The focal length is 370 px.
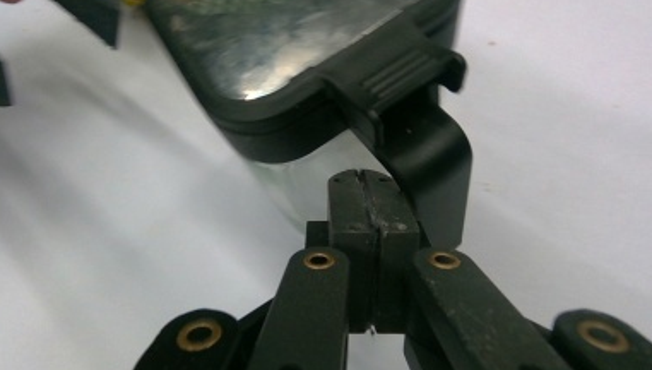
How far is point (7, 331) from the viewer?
0.167 meters

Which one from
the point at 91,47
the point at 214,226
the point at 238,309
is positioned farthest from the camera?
the point at 91,47

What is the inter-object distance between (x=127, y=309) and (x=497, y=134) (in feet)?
0.579

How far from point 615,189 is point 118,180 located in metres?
0.225

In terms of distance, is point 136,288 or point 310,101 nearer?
point 310,101

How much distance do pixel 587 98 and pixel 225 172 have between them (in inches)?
6.60

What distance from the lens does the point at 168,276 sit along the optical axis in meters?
0.163

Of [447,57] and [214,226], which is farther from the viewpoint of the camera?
[214,226]

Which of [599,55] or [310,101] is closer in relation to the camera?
[310,101]

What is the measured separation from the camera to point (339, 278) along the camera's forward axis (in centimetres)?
6.5

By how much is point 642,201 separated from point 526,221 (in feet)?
0.137

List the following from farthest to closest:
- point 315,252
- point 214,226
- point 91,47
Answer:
point 91,47 > point 214,226 > point 315,252

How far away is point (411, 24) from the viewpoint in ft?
0.292

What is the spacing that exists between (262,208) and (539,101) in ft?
0.434

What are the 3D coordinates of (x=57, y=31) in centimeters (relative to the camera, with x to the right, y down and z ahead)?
(-19.5, -11.1, 26.9)

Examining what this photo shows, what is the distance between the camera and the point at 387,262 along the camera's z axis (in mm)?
76

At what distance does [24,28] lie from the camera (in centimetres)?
27.9

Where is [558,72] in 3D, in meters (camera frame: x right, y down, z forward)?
(0.107, -0.051, 0.168)

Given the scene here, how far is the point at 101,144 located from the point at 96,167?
0.58 inches

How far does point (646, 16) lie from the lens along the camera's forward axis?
172mm

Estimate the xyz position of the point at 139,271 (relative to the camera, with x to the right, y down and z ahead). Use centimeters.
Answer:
(-8.4, 3.9, 16.7)

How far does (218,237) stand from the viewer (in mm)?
167

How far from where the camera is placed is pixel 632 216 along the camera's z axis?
13.3 cm
